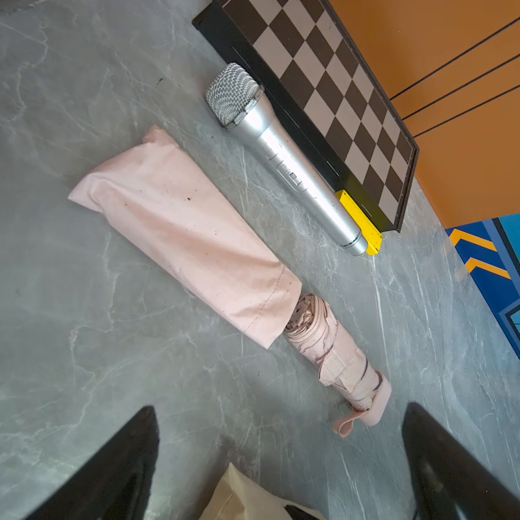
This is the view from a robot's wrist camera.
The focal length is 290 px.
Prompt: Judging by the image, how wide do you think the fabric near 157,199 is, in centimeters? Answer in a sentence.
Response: Side to side, the width of the fabric near 157,199 is about 7.3 cm.

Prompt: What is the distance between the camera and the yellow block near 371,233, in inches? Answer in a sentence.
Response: From the lens, the yellow block near 371,233 is about 15.2 in away.

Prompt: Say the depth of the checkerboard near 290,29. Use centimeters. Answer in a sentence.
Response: Along the camera's viewing axis, the checkerboard near 290,29 is 30.5 cm out.

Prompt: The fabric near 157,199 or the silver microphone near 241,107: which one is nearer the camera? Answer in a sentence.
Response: Between the fabric near 157,199 and the silver microphone near 241,107, the lens is nearest to the fabric.

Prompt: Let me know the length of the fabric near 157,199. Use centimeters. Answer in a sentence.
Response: The estimate for the length of the fabric near 157,199 is 17.7 cm.

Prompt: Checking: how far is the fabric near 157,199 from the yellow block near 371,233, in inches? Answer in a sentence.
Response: The estimated distance from the yellow block near 371,233 to the fabric near 157,199 is 10.7 in.

